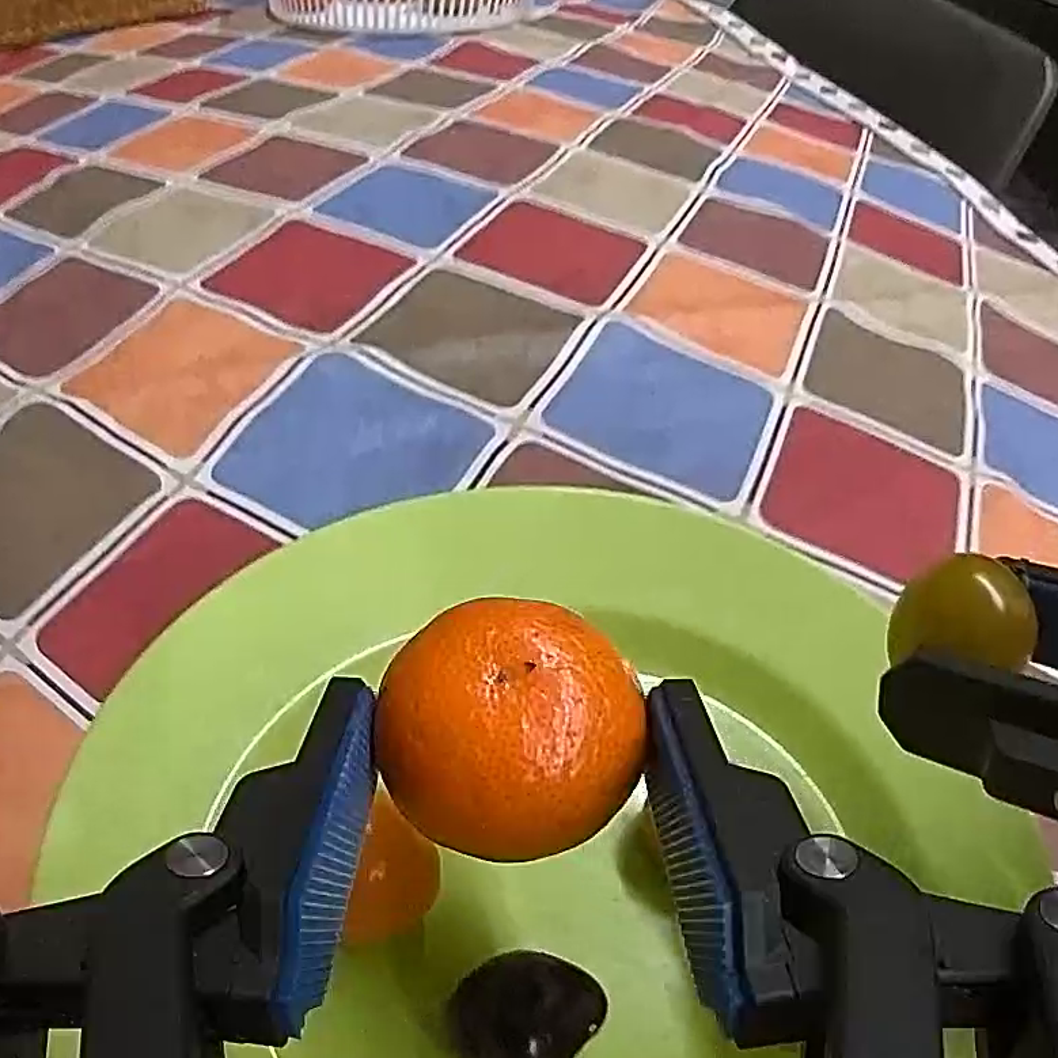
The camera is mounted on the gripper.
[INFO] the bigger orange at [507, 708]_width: 36 mm.
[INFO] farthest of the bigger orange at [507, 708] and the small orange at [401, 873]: The small orange.
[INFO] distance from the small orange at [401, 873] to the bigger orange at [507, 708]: 60 mm.
